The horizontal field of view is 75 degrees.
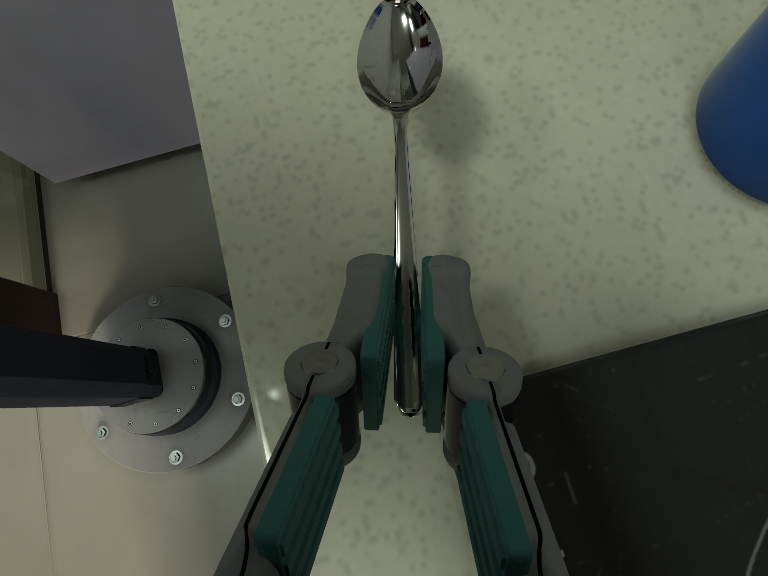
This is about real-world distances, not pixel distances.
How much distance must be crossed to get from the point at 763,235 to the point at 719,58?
0.08 m

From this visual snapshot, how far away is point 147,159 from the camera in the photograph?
1.13 meters

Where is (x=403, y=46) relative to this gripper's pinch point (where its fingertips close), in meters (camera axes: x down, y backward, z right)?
(-0.093, -0.038, 0.001)

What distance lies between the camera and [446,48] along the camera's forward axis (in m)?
0.23

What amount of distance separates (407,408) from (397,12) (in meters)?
0.13

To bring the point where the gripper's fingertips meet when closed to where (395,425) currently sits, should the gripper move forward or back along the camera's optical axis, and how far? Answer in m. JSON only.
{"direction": "forward", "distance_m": 0.055}

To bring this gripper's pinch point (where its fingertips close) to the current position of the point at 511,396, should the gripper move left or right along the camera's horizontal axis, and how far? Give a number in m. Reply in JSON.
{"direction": "right", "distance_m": 0.018}

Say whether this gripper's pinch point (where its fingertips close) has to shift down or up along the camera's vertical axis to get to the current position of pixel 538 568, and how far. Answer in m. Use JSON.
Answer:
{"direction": "down", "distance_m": 0.033}

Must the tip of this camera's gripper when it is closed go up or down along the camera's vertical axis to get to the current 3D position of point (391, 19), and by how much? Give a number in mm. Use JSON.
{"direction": "up", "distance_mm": 102}

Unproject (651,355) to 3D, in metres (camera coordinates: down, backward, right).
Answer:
(0.025, -0.184, 0.099)

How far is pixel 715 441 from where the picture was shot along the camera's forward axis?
0.579ft

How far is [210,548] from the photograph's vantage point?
36.89 inches

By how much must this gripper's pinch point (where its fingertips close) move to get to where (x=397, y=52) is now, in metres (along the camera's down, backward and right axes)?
(-0.091, -0.038, -0.001)

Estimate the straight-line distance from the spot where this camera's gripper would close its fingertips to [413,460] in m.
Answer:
0.08

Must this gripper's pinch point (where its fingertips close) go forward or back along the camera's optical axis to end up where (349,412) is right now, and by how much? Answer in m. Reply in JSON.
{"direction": "back", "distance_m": 0.032}

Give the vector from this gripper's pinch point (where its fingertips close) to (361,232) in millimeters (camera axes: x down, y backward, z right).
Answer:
(-32, -73, -16)

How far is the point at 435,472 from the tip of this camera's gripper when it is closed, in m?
0.08

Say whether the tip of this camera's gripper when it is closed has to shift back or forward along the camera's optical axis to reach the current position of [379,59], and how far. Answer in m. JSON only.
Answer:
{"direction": "forward", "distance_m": 0.037}

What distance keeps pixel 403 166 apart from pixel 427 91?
3.1 cm

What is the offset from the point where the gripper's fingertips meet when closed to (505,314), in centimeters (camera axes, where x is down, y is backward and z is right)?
(0.2, -6.1, 4.2)
